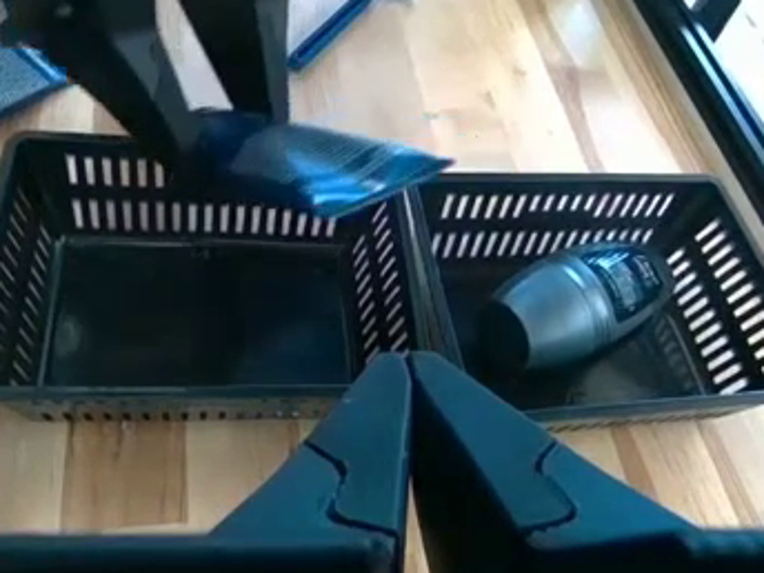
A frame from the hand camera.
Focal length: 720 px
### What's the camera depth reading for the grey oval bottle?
It's 28.9 cm away.

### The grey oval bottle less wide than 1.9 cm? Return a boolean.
false

